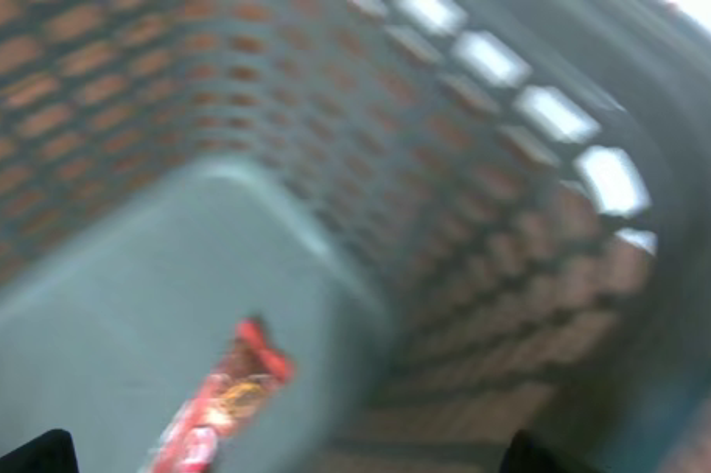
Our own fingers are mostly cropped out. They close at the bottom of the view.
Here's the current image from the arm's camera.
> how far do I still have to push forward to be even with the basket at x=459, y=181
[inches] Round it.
about 7 inches
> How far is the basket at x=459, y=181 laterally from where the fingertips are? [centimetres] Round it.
right 9 centimetres
